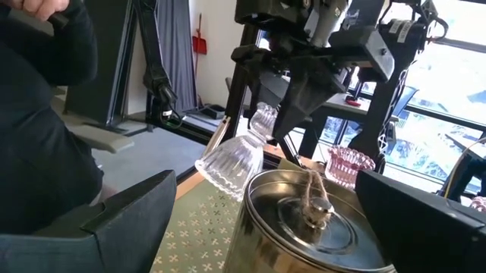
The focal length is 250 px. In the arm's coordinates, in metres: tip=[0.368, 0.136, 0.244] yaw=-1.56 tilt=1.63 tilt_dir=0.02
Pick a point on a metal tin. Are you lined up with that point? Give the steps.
Metal tin: pixel (279, 246)
Spot straight below the gripper: (261, 213)
Offset right in the picture ≈ 0.007 m
Offset up in the picture ≈ -0.016 m
Picture right, in the arm's axes = (cos(yaw), sin(yaw)) = (cos(-1.56), sin(-1.56)) = (0.011, -1.000)
Picture up, in the arm's axes = (-sin(yaw), cos(yaw)) = (1.000, 0.011)
Move = offset right * picture right + offset up * picture up = 0.007 * (0.011, -1.000) + (-0.016) * (1.000, 0.011) = (-0.016, -0.007) m
Target = tip + move = (0.368, 0.136) + (-0.016, -0.007) = (0.352, 0.129) m
Distance to move = sqrt((-0.016)^2 + (-0.007)^2) = 0.017 m
Lined up (within 0.02 m)? 0.017 < 0.02, so yes
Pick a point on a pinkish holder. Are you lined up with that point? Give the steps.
Pinkish holder: pixel (348, 161)
Spot straight below the gripper: (261, 213)
Offset right in the picture ≈ 0.082 m
Offset up in the picture ≈ 0.099 m
Picture right, in the arm's axes = (cos(yaw), sin(yaw)) = (cos(-1.56), sin(-1.56)) = (0.011, -1.000)
Picture up, in the arm's axes = (-sin(yaw), cos(yaw)) = (1.000, 0.011)
Move = offset right * picture right + offset up * picture up = 0.082 * (0.011, -1.000) + 0.099 * (1.000, 0.011) = (0.100, -0.081) m
Target = tip + move = (0.368, 0.136) + (0.100, -0.081) = (0.468, 0.055) m
Distance to move = sqrt(0.100^2 + (-0.081)^2) = 0.129 m
Lined up (within 0.02 m)? 0.129 >= 0.02, so no
